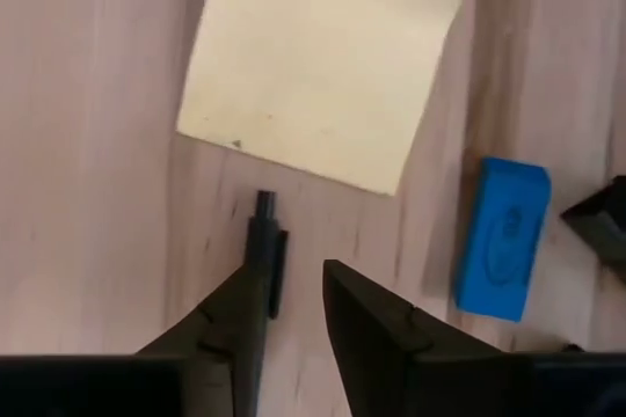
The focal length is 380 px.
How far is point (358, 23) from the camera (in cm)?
11.9
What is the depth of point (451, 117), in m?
0.124
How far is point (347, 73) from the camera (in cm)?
12.2
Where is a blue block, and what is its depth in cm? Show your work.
Pixel: (514, 192)
Edges: (487, 314), (519, 164)
Size in pixels = √((519 - 487)² + (314 - 164)²) = 153 px
Actual size ≈ 4.8 cm
Distance from the camera = focal length × actual size / size in pixels = 380 × 4.8 / 153 = 11.9 cm
